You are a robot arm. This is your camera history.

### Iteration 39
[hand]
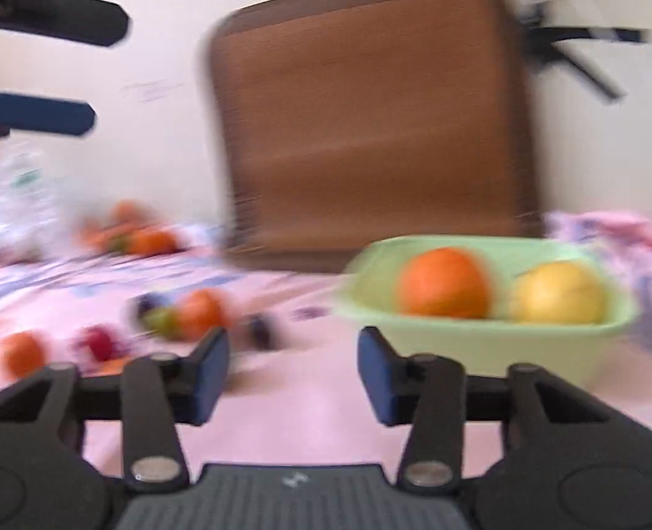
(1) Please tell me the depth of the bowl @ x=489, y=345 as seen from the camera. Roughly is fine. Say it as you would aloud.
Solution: twenty-two centimetres
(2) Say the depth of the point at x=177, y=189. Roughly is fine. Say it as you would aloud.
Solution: sixty-two centimetres
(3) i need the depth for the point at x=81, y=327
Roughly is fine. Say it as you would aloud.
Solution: thirty-four centimetres
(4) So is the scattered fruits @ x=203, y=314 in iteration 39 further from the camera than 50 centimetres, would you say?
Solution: nope
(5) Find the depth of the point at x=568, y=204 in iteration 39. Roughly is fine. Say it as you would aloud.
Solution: forty-nine centimetres

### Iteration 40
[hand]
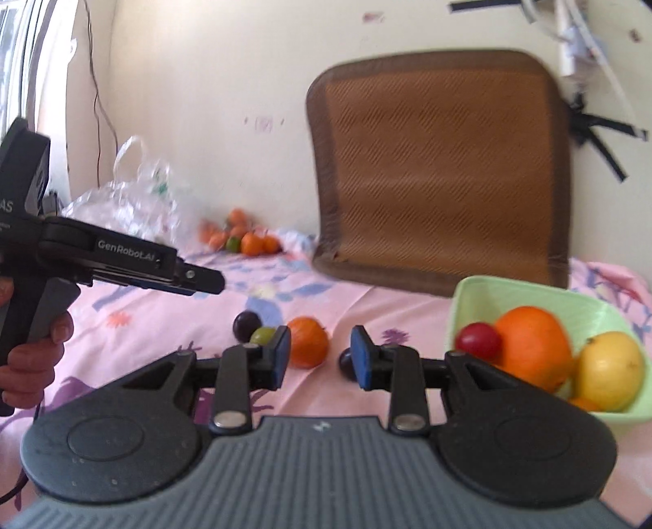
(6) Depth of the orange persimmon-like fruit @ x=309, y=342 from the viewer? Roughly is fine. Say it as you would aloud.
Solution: twenty-two centimetres
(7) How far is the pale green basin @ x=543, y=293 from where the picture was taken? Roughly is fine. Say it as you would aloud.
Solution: twenty-three centimetres
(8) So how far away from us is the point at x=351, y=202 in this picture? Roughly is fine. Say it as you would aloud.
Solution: forty-six centimetres

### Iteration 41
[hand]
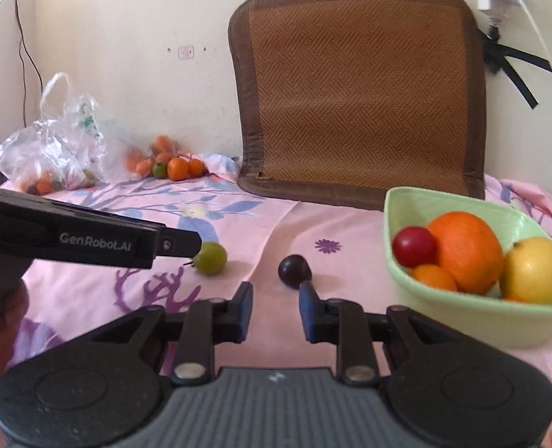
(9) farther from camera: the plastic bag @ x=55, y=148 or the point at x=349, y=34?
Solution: the plastic bag @ x=55, y=148
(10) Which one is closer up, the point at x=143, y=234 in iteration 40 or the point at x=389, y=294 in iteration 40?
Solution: the point at x=389, y=294 in iteration 40
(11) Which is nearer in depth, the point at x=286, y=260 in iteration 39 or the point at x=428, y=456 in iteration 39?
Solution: the point at x=428, y=456 in iteration 39
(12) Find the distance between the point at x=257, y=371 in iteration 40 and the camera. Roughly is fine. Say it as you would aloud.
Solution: nine centimetres
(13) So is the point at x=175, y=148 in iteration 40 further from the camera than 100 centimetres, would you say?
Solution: nope
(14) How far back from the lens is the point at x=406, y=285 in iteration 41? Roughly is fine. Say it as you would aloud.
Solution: fourteen centimetres
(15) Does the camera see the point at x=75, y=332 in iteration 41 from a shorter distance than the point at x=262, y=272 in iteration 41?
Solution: yep
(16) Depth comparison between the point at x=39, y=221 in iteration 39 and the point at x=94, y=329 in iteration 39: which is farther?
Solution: the point at x=39, y=221 in iteration 39
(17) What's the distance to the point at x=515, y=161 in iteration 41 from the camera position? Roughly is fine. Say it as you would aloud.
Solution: thirty-five centimetres
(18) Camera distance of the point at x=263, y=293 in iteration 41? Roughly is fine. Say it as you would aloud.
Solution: twenty-one centimetres
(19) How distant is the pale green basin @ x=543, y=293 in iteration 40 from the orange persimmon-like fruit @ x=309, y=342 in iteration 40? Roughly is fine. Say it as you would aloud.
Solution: twenty-two centimetres
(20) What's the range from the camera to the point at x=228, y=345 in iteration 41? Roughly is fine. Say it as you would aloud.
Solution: seventeen centimetres
